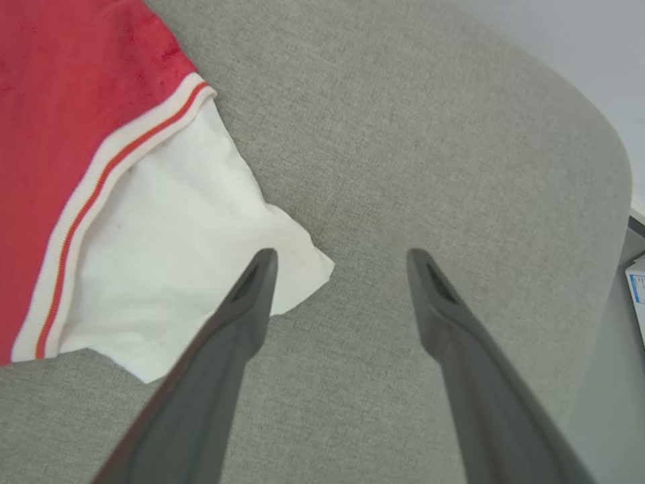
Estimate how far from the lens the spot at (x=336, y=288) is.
19.7 cm from the camera.
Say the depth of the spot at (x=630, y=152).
Roughly 48.4 cm.
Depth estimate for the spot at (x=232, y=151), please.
Looks like 17.6 cm.
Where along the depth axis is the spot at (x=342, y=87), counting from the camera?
About 19.9 cm.
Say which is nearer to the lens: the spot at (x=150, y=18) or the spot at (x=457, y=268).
That would be the spot at (x=150, y=18).
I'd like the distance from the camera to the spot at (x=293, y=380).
Close to 19.2 cm.
